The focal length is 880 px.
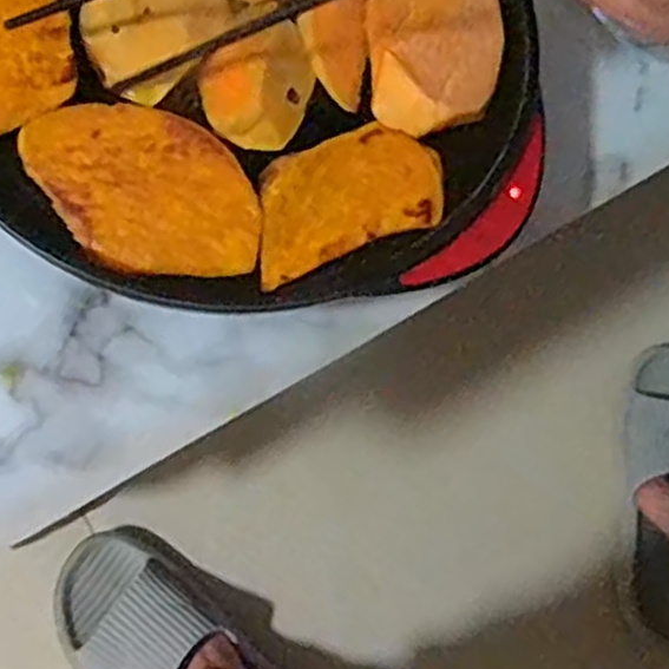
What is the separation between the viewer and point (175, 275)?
0.355m

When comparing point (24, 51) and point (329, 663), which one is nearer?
point (24, 51)

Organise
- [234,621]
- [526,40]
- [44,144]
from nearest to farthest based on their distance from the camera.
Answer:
[44,144] → [526,40] → [234,621]

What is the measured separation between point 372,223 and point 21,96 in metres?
0.157

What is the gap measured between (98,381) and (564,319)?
24.95 inches

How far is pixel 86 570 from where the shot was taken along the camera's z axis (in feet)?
2.509

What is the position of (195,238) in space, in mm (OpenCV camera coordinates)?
(-58, -39, 358)

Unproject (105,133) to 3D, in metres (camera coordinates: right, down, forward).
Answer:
(-0.097, -0.085, 0.363)

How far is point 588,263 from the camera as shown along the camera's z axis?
925mm

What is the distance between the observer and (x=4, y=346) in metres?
0.382

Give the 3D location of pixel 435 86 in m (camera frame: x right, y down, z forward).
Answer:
(0.045, -0.111, 0.395)

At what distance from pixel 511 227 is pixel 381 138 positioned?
0.227 feet

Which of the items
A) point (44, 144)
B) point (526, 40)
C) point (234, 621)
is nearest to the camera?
point (44, 144)

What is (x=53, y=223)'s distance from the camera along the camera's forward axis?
0.348m

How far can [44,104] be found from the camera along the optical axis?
0.360 meters

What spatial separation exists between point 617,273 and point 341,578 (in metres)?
0.415

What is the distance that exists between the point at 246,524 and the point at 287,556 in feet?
0.159

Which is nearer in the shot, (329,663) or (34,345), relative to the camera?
(34,345)

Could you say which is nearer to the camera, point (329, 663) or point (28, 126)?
point (28, 126)

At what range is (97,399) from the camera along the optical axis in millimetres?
383

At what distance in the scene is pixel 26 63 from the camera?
363 mm

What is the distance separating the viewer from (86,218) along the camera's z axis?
352 millimetres

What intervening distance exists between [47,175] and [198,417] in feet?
0.404
